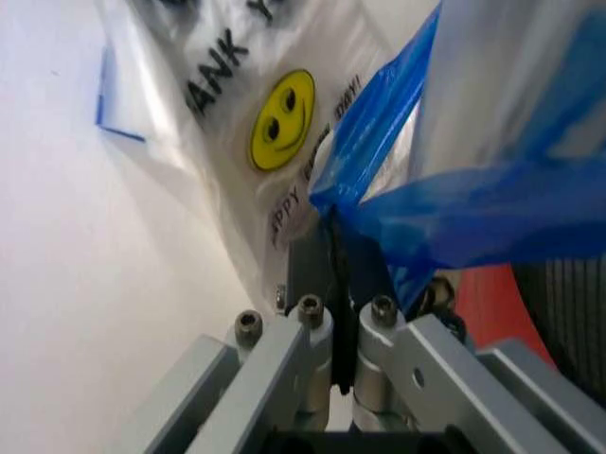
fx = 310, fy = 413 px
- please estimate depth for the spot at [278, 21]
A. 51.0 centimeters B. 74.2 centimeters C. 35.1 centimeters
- C.
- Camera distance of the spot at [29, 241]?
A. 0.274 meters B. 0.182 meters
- A.
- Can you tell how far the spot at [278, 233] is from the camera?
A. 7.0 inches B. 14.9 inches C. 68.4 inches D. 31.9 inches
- B.
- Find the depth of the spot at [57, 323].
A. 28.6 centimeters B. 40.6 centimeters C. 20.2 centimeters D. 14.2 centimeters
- A.
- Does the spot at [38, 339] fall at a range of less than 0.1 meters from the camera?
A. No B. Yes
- A.
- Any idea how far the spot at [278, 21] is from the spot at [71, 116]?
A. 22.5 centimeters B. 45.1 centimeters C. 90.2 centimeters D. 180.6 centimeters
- A.
